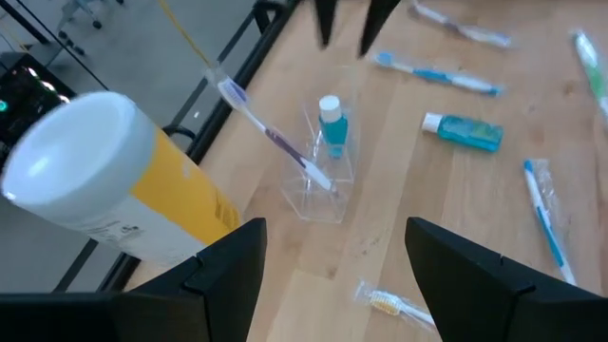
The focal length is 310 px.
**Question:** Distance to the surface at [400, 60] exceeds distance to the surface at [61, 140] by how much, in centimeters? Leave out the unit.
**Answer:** 25.5

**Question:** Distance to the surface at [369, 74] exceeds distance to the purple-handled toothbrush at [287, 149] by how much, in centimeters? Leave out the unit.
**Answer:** 14.7

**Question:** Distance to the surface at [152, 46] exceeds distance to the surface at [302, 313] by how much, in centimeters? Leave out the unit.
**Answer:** 213.3

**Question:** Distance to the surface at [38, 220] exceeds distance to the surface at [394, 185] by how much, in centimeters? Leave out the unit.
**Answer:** 135.7

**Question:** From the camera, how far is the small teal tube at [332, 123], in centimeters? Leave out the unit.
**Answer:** 35.1

